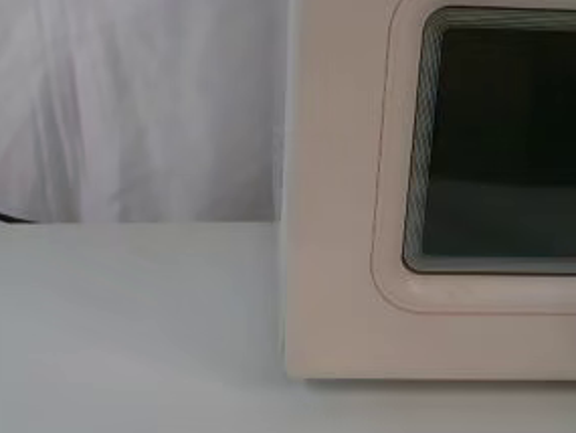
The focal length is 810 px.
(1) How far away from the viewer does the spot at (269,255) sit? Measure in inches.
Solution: 22.6 in
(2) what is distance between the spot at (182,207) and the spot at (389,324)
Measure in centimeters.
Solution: 35.1 cm
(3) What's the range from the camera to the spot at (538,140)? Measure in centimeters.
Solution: 36.5 cm
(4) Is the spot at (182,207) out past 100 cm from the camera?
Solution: no
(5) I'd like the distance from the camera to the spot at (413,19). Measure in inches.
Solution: 13.2 in
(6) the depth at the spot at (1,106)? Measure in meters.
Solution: 0.654 m
